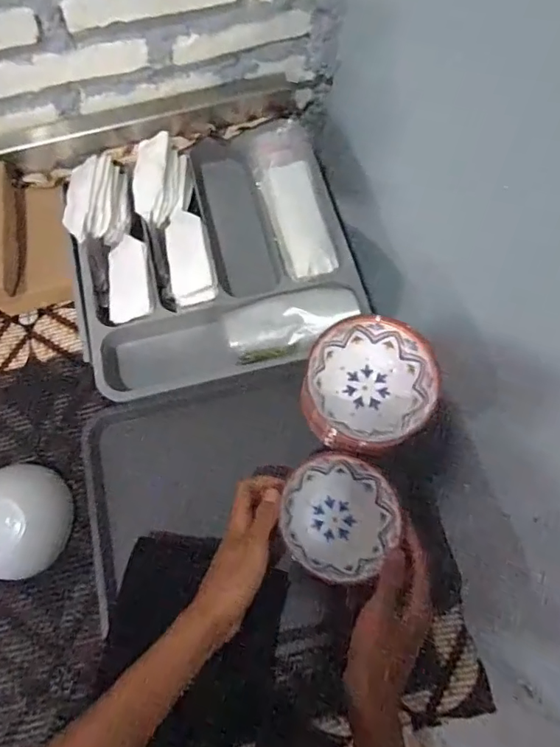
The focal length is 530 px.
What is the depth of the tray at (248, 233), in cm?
67.4
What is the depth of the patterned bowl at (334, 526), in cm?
53.0
